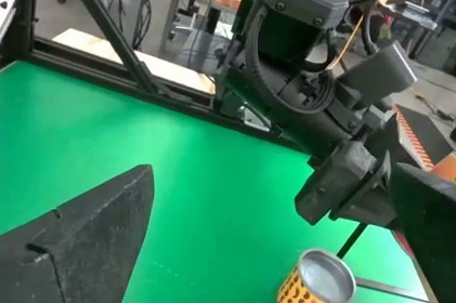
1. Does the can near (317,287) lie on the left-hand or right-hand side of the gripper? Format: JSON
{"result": "right"}
